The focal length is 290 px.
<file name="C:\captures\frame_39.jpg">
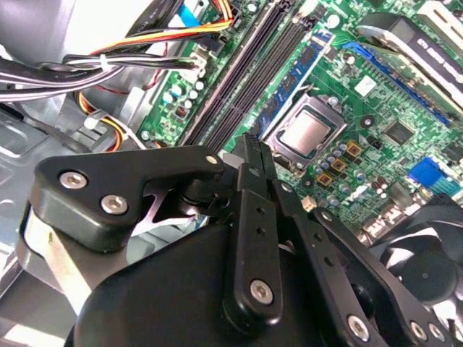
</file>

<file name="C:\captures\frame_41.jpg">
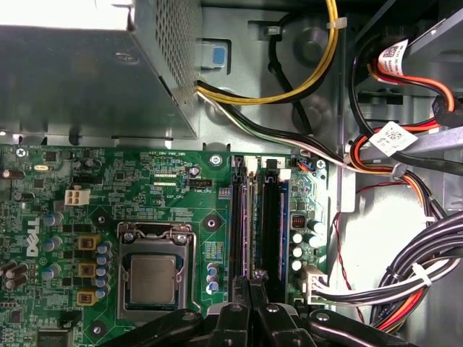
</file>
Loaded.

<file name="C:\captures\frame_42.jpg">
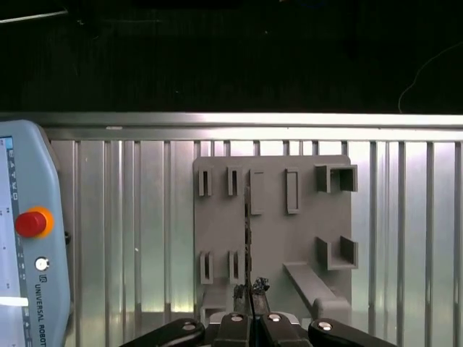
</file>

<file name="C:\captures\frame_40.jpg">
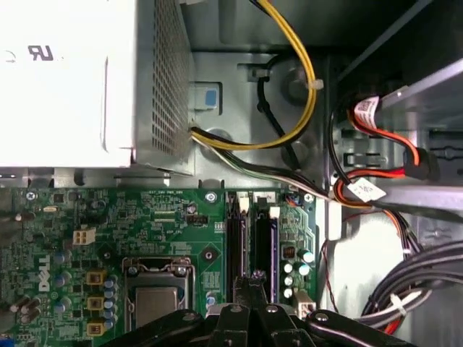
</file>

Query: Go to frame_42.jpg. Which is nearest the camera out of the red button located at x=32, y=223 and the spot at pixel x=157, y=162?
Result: red button located at x=32, y=223
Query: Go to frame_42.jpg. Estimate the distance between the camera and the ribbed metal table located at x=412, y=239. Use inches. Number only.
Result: 15.3
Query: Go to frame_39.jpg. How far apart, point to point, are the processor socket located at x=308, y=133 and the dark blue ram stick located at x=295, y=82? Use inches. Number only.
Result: 2.8
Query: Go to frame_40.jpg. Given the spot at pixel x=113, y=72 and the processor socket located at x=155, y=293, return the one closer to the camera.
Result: spot at pixel x=113, y=72
